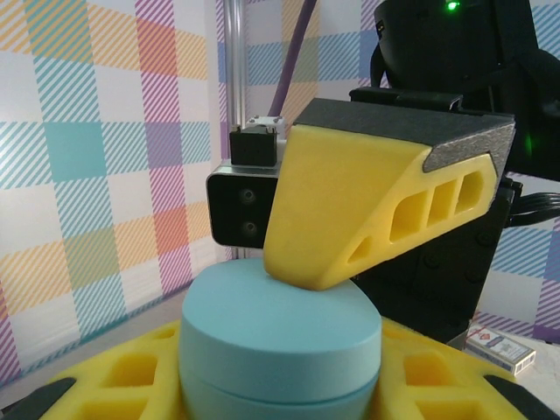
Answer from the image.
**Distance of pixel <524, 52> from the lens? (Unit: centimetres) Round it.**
Depth: 17 centimetres.

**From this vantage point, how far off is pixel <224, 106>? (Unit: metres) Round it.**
Depth: 0.82 metres.

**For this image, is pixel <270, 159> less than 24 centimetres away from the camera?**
Yes.

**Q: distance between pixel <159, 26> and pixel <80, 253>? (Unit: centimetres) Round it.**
Roughly 43 centimetres.

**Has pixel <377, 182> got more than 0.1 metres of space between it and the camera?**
No.

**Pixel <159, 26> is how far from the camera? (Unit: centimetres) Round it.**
Around 63 centimetres.

